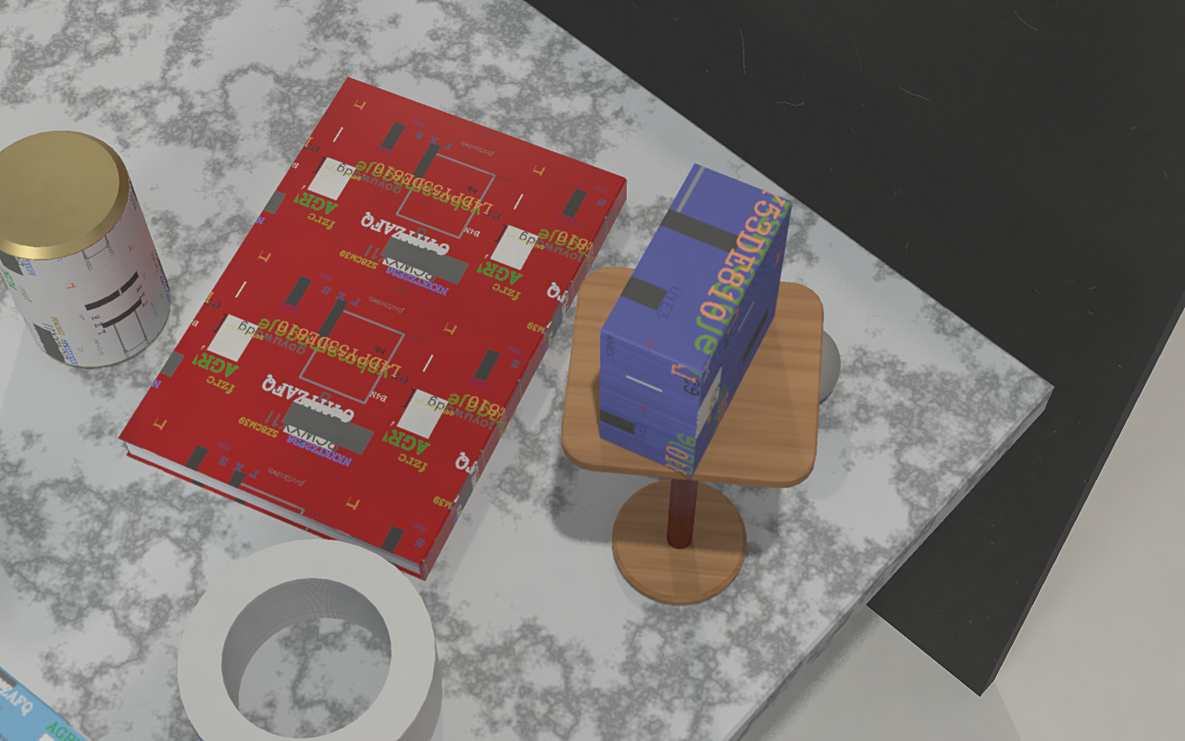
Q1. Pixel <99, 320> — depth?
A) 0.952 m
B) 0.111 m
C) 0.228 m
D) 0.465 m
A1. A)

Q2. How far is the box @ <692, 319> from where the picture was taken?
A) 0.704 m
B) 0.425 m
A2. A)

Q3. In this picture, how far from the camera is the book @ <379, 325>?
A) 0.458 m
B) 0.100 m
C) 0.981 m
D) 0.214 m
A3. C)

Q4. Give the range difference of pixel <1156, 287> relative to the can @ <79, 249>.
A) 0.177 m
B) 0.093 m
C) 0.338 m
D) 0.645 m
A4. A)

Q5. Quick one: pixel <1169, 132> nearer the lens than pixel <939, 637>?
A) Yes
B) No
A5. A)

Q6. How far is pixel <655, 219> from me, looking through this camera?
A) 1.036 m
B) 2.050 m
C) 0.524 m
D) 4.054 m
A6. A)

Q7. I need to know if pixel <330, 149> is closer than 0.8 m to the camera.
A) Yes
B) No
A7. B)

